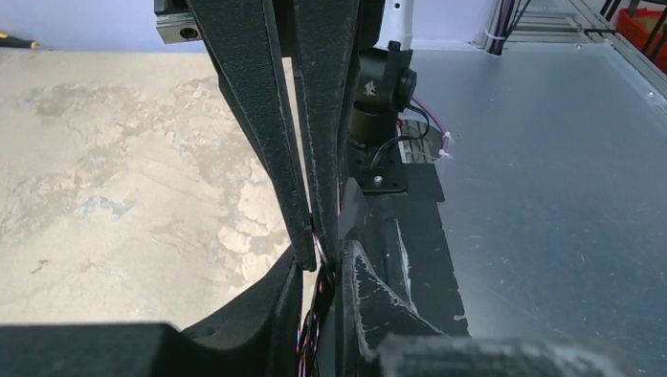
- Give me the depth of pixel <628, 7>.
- About 207.3cm.
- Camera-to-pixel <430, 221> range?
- About 46.8cm.
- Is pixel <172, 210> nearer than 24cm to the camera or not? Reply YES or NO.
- NO.
